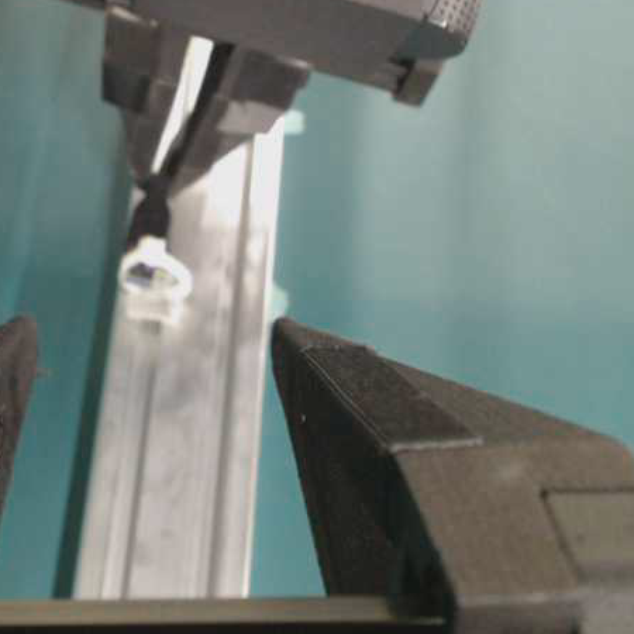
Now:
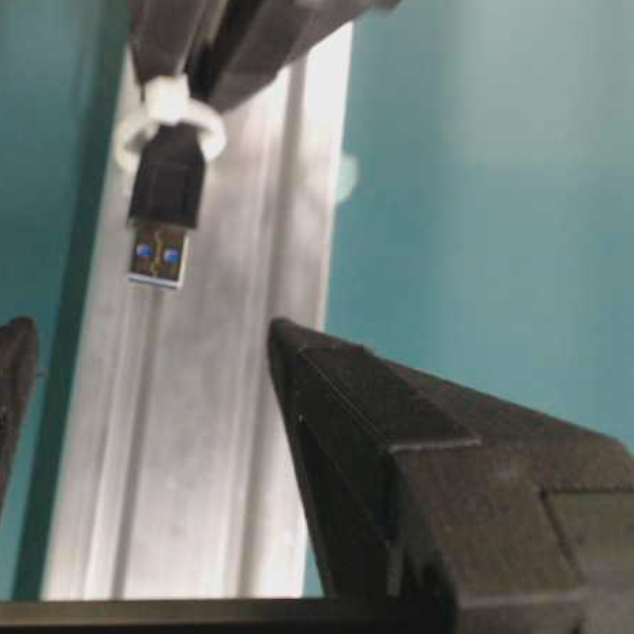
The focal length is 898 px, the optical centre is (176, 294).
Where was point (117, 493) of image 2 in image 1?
[125, 517]
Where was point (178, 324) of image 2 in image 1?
[165, 404]
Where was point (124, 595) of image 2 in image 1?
[130, 585]
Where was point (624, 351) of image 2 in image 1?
hidden
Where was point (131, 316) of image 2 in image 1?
[134, 398]
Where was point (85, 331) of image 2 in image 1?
[103, 409]
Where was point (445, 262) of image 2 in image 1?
hidden
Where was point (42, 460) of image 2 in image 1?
[72, 502]
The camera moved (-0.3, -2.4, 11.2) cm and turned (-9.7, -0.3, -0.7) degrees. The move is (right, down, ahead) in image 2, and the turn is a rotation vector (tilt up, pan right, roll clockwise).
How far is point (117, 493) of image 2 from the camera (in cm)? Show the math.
Same point in image 1: (125, 517)
Lens distortion: small
Without the rotation = (125, 517) rotated by (9.7, 0.3, 0.7) degrees = (129, 360)
Disparity in y = 360 - 493 = -133 px
Pixels from centre = 360 - 294 = 66 px
Depth = (focal length * move down - pixels from centre * move ahead) / disparity = (898 * (-2.4) - 66 * 11.2) / (-133) = (-2155.2 - 739.2) / (-133) = -2894.4 / (-133) = 21.8 cm
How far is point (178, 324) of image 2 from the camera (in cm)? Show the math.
Same point in image 1: (165, 404)
Lens distortion: small
Without the rotation = (165, 404) rotated by (9.7, 0.3, 0.7) degrees = (169, 251)
Disparity in y = 251 - 324 = -73 px
Pixels from centre = 251 - 294 = -43 px
Depth = (focal length * move down - pixels from centre * move ahead) / disparity = (898 * (-2.4) - (-43) * 11.2) / (-73) = (-2155.2 - (-481.6)) / (-73) = -1673.6 / (-73) = 22.9 cm
